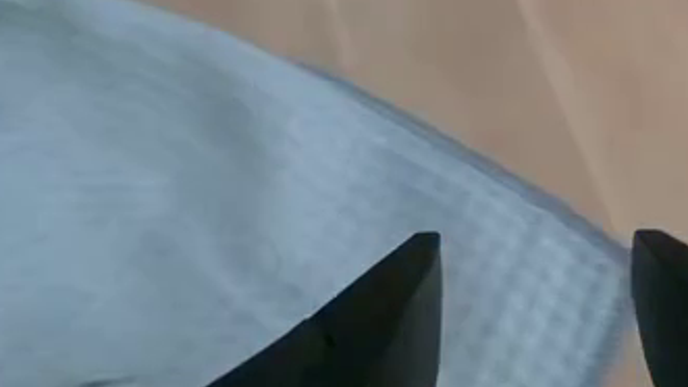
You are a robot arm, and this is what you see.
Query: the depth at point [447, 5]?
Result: 0.225 metres, roughly.
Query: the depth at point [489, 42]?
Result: 0.215 metres, roughly.
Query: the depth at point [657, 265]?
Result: 0.087 metres, roughly.
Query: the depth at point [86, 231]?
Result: 0.217 metres, roughly.
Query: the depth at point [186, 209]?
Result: 0.214 metres, roughly.
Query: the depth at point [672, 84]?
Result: 0.193 metres, roughly.
